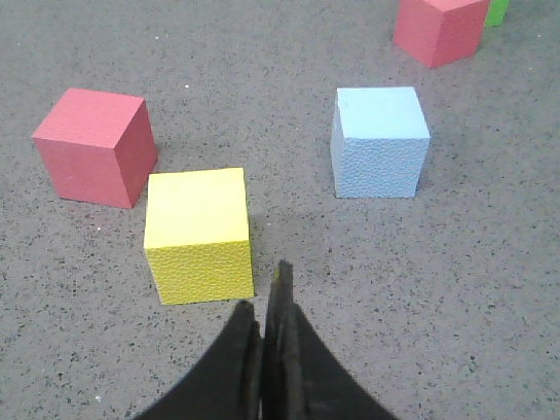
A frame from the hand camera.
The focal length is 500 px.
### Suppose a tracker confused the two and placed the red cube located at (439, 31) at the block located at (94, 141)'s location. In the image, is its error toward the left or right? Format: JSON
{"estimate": "left"}

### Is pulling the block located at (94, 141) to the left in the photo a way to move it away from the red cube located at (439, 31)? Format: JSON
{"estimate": "yes"}

